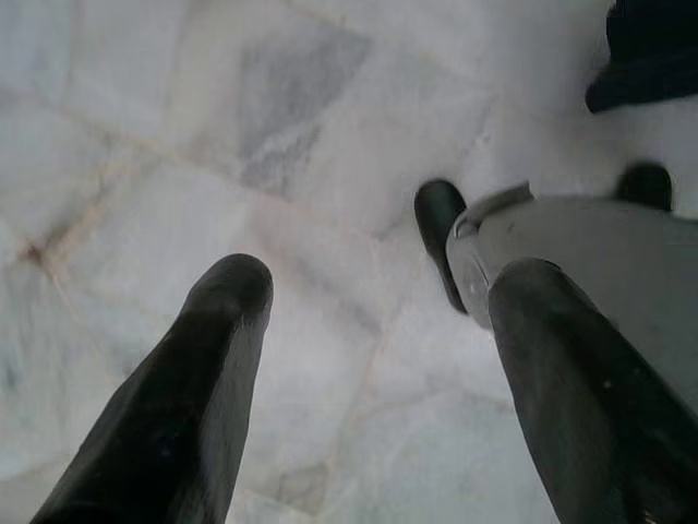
[request] I need to know: is the surface at (466,165) nearer the camera than the surface at (240,440) is?
[reply] no
[request] dist the surface at (146,233) to the surface at (180,194)?
[reply] 7.5cm
[request] how far is it the surface at (466,165) to the surface at (320,150)
[reply] 19.4cm
[request] More than 33cm between the camera and the surface at (108,135)?
[reply] yes
[request] i need the depth for the surface at (592,99)
[reply] 54.7cm
[request] Compute the norm of the vector from the surface at (108,135) to the surface at (240,440).
[reply] 64.6cm
